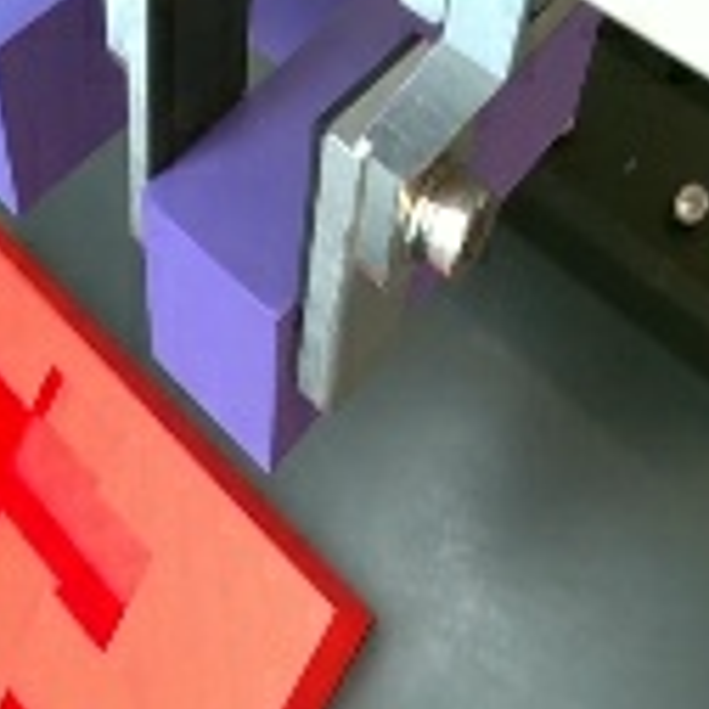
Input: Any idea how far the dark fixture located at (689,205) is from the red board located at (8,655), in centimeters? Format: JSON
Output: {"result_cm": 27.8}
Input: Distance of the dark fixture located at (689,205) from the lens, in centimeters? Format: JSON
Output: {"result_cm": 32.2}
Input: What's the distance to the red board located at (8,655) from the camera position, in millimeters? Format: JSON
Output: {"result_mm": 328}
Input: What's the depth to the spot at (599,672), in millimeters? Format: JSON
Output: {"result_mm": 313}
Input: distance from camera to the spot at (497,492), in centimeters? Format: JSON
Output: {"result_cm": 33.3}
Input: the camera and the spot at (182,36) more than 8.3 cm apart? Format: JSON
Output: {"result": true}
